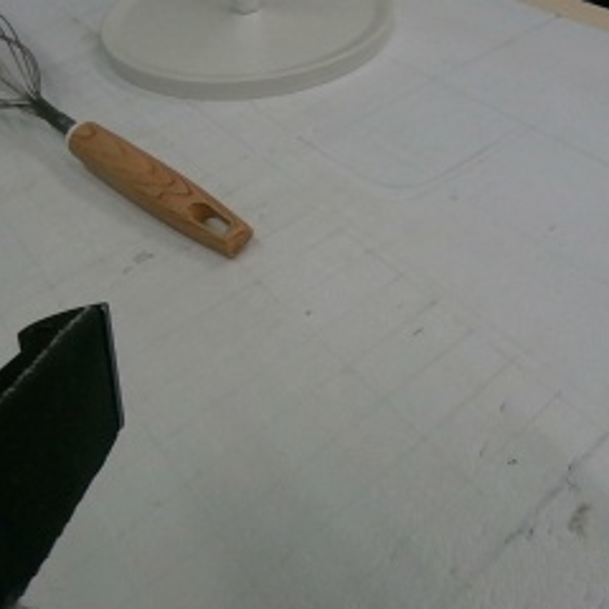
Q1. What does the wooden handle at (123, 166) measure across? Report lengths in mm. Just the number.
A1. 22

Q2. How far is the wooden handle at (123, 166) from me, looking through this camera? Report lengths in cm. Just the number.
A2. 27

